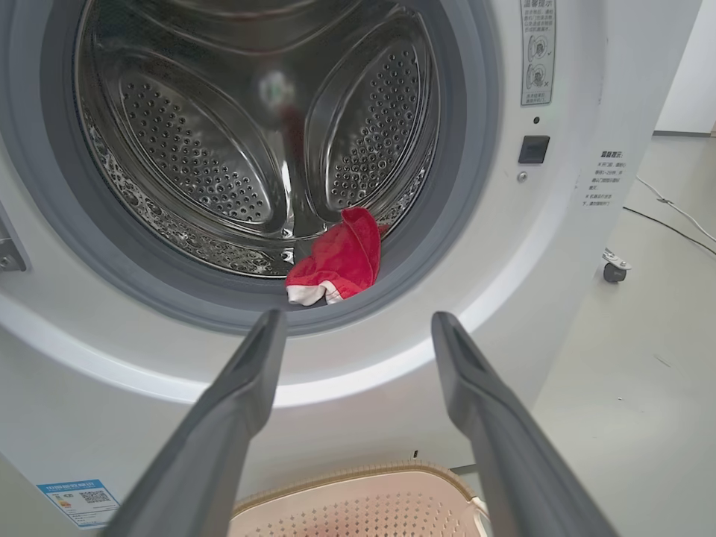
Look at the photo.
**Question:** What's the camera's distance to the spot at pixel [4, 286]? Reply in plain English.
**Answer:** The camera sees the spot at pixel [4, 286] at a depth of 26.9 cm.

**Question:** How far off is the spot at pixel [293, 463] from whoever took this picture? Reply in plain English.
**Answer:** The estimated depth of the spot at pixel [293, 463] from the camera is 40.9 cm.

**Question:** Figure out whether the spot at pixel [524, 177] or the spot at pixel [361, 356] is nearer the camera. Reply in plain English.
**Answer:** Looking at the spot at pixel [361, 356] and the spot at pixel [524, 177], what sits nearer the lens is the spot at pixel [524, 177].

